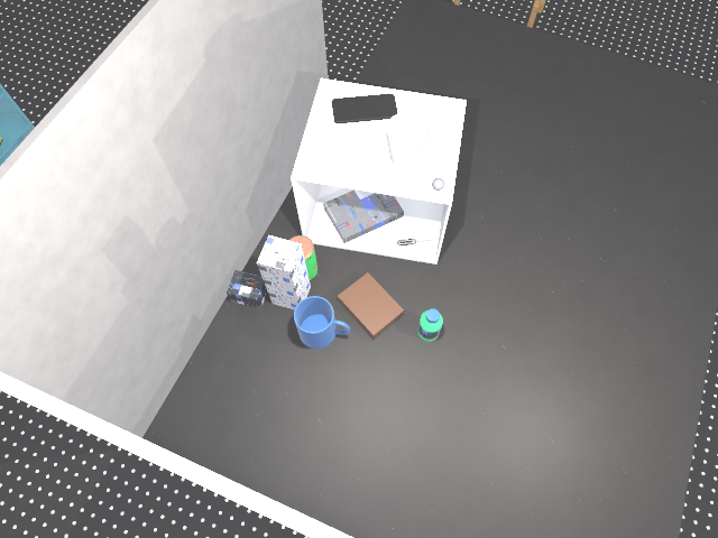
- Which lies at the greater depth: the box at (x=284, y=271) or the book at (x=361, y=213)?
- the book
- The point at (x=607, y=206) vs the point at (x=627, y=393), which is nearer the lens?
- the point at (x=627, y=393)
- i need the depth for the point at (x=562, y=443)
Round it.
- roughly 1.2 m
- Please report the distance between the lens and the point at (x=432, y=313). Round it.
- roughly 1.2 m
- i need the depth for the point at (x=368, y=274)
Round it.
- roughly 1.4 m
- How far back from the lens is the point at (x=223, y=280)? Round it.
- roughly 2.2 m
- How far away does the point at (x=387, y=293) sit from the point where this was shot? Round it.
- roughly 1.3 m
